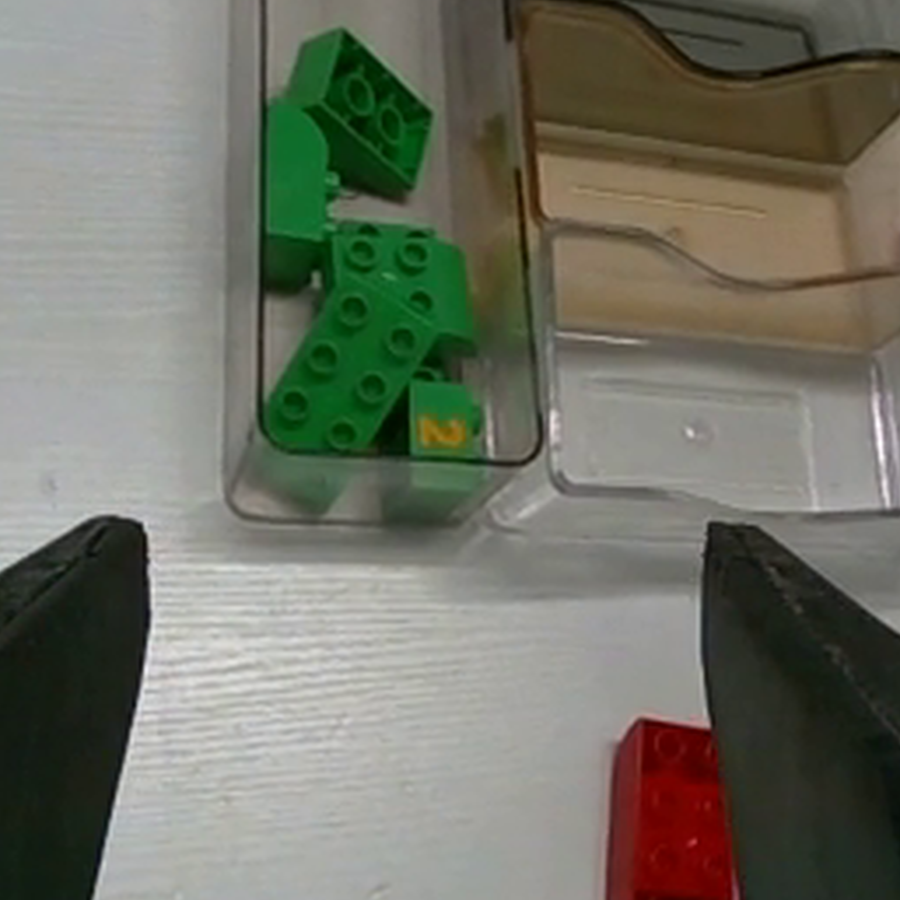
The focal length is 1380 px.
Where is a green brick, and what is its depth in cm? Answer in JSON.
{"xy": [341, 85], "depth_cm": 43.1}
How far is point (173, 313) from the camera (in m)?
0.419
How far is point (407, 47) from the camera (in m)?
0.484
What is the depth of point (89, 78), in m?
0.440
